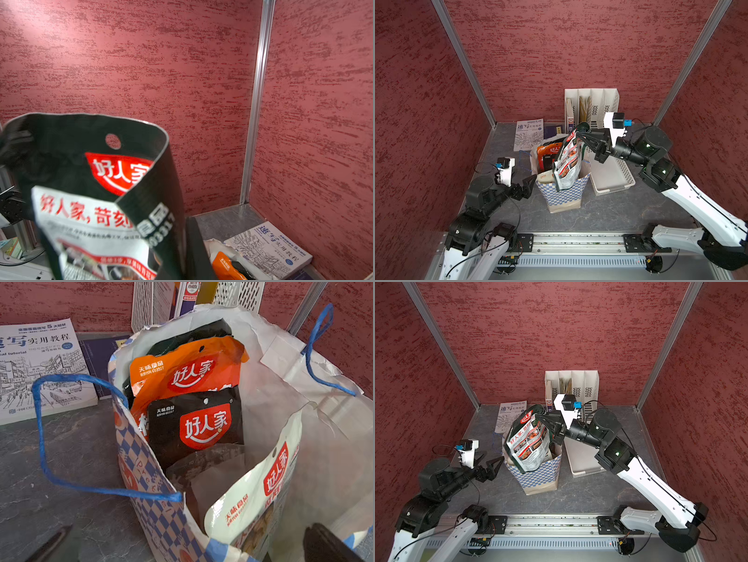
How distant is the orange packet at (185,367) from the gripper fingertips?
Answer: approximately 213 mm
